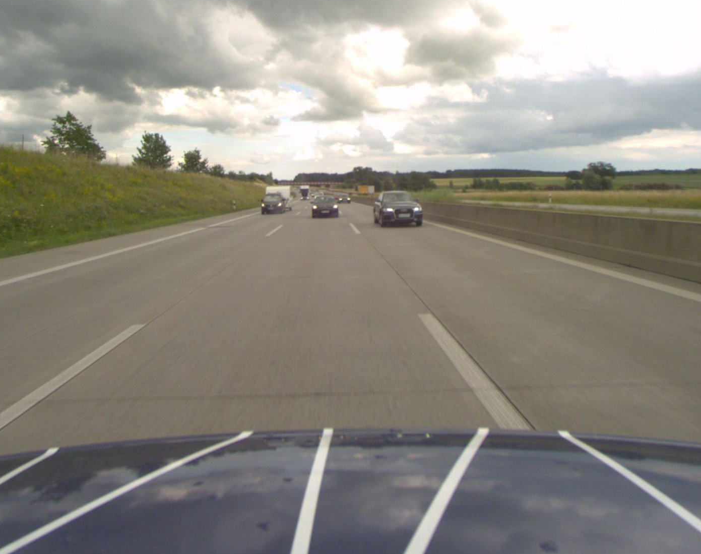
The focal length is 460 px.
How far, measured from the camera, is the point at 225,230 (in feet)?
71.4

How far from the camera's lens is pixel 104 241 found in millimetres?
17871

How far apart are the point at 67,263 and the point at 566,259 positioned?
12387 millimetres

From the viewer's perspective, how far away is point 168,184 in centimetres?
4922

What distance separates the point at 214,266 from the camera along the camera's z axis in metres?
10.9

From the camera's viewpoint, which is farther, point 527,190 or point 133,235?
point 527,190

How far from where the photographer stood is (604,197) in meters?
47.6

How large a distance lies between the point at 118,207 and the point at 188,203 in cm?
1453

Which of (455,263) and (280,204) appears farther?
(280,204)

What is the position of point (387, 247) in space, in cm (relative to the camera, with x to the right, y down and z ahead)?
(103, -89, 1348)

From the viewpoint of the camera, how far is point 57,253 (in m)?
14.3

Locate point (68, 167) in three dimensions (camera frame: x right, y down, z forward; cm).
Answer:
(-2141, -821, 3287)

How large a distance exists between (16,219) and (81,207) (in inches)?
261

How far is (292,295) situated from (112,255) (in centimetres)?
836

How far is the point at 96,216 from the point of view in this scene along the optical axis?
25.5 metres

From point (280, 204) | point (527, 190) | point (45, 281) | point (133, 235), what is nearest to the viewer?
point (45, 281)

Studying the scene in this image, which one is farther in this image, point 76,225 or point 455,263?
point 76,225

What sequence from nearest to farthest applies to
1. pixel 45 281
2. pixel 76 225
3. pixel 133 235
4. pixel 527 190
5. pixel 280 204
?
pixel 45 281
pixel 133 235
pixel 76 225
pixel 280 204
pixel 527 190

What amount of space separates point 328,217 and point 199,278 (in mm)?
21883

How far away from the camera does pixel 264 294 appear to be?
309 inches

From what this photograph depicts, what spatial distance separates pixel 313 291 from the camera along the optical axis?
7911 mm

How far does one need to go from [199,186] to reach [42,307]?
5649 cm

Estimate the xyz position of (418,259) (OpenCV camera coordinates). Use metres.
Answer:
(1.58, -0.46, 11.15)
